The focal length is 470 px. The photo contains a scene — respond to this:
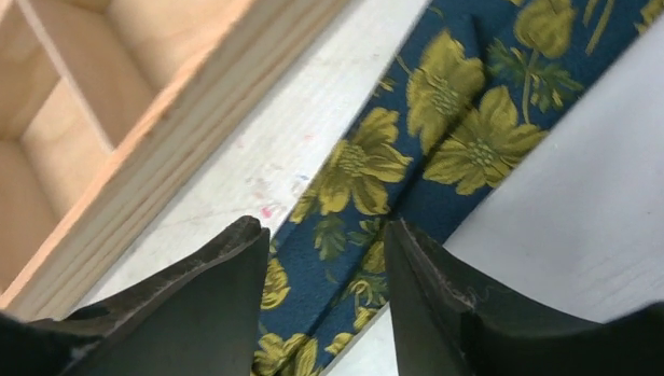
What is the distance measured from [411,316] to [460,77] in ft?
0.306

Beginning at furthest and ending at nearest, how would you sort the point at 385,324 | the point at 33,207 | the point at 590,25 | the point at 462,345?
the point at 33,207 → the point at 385,324 → the point at 590,25 → the point at 462,345

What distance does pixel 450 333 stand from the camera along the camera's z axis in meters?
0.074

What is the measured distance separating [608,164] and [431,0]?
8.5 centimetres

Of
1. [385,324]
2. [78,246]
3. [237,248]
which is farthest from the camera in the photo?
[78,246]

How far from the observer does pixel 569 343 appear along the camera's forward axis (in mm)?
43

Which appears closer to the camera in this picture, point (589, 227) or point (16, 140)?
point (589, 227)

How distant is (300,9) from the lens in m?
0.178

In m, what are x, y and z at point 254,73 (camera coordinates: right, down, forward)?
(-0.033, -0.048, 0.196)

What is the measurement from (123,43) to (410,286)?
22.1 centimetres

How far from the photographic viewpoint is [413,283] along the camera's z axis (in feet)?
0.338

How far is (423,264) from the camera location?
101 mm

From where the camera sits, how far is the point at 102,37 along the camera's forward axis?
244mm

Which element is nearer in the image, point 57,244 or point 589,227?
point 589,227

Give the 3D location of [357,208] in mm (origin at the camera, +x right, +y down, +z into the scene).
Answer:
(10, 8, 185)

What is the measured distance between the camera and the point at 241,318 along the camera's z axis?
0.116m

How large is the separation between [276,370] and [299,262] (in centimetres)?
4.9

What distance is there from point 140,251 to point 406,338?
7.49 inches

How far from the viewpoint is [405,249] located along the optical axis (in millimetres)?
114

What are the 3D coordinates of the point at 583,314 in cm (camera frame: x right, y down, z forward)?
(8.6, 4.3, 16.1)

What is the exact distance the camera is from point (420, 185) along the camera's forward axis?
0.176 metres

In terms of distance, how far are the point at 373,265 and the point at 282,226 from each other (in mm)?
47

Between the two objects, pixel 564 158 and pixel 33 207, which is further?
pixel 33 207
